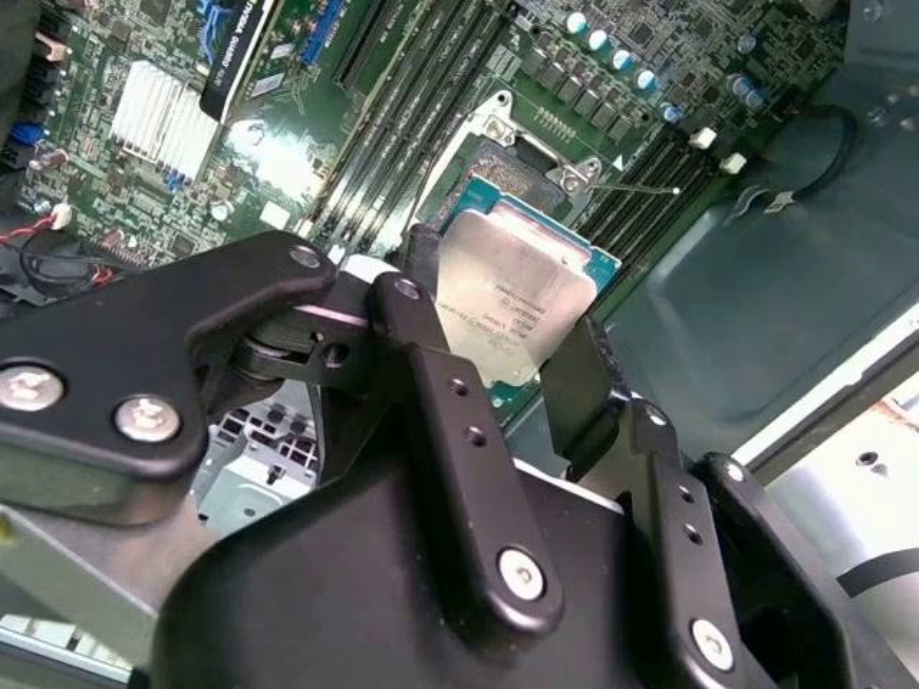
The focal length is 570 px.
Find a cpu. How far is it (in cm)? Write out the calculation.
Location: (511, 294)
Edge pixels: (437, 252), (567, 334)
Size in pixels = √((567 - 437)² + (334 - 252)²) = 154 px
True size ≈ 4.2 cm
Distance from the camera = focal length × true size / size in pixels = 570 × 4.2 / 154 = 15.5 cm
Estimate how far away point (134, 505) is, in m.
0.061
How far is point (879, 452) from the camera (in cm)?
36.0
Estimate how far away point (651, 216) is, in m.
0.293
